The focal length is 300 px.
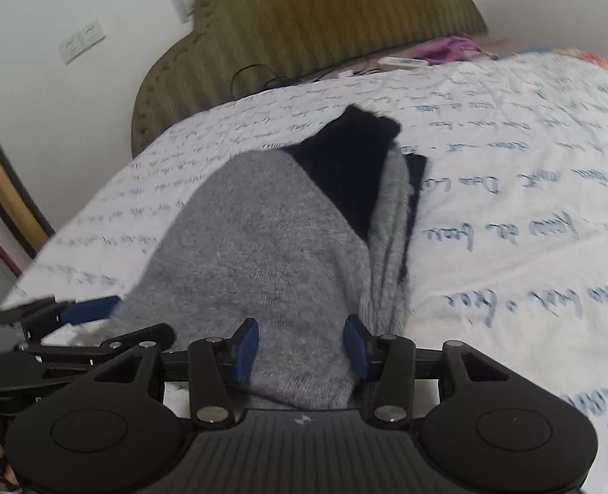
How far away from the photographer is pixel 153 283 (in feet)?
0.680

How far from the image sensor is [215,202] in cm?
25.3

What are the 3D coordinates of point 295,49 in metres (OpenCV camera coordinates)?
(-0.031, -0.748, 0.971)

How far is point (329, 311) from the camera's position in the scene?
14.8 cm

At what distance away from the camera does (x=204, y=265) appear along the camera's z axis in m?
0.198

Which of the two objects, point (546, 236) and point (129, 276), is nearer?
point (546, 236)

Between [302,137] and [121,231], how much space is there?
0.282 meters

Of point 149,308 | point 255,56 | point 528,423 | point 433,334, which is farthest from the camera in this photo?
point 255,56

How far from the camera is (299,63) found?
3.297 ft

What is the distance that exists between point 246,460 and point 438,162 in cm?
27.8

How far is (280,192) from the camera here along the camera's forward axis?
0.736 ft

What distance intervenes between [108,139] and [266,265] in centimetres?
100.0

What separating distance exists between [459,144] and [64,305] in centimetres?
38.4

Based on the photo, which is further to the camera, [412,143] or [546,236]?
[412,143]

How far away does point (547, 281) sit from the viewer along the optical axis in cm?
13.2

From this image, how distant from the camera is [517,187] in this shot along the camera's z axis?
0.197m

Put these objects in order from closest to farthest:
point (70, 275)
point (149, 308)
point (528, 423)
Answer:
point (528, 423) → point (149, 308) → point (70, 275)

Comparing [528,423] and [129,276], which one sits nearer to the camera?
[528,423]

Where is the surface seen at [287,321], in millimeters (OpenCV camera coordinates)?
(-9, 38, 152)

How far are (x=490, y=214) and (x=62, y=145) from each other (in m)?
1.157

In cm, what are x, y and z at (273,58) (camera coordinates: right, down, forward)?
(-11.0, -69.2, 95.6)

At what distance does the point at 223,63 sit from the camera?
2.908 ft

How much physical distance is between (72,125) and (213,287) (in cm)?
102.0
